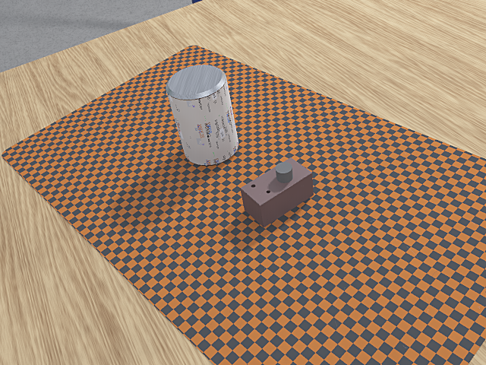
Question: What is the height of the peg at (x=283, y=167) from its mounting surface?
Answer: About 1.5 centimetres.

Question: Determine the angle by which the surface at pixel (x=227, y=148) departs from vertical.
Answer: About 0°.

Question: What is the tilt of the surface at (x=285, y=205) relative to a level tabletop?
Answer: About 90°.

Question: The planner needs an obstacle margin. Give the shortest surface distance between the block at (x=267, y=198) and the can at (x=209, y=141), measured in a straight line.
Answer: About 8.4 centimetres.

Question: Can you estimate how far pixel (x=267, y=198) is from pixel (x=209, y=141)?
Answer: About 12.2 centimetres.

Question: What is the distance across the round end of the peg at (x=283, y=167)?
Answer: About 1.9 centimetres.

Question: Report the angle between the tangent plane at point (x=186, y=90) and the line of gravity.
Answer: About 90°.

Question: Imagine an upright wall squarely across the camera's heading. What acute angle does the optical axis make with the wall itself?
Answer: About 47°.

